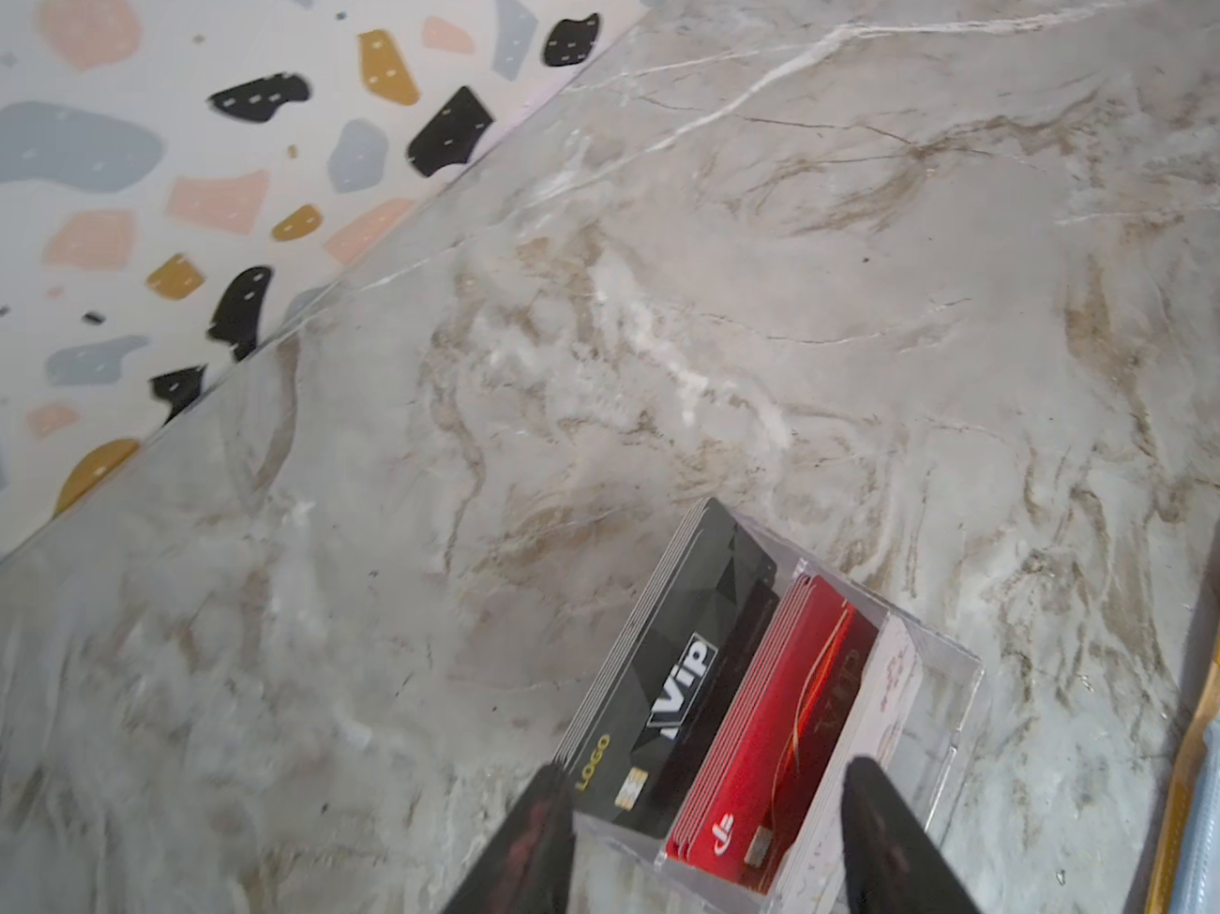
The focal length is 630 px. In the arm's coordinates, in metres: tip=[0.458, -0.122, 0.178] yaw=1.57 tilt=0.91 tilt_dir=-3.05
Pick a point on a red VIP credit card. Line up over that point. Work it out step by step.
Red VIP credit card: pixel (745, 810)
Spot straight below the gripper: (737, 788)
Offset right in the image ~ 0.002 m
Offset up in the image ~ -0.005 m
Image right, in the arm's axes = (cos(yaw), sin(yaw)) = (cos(1.57), sin(1.57)) = (0.001, 1.000)
Image up, in the arm's axes = (-sin(yaw), cos(yaw)) = (-1.000, 0.001)
Move = offset right * image right + offset up * image up = 0.002 * (0.001, 1.000) + (-0.005) * (-1.000, 0.001) = (0.005, 0.002) m
New position = tip + move = (0.458, -0.122) + (0.005, 0.002) = (0.463, -0.120) m
Distance to move = sqrt(0.005**2 + 0.002**2) = 0.005 m
Lined up before moving (within 0.02 m)? 0.005 < 0.02, so yes
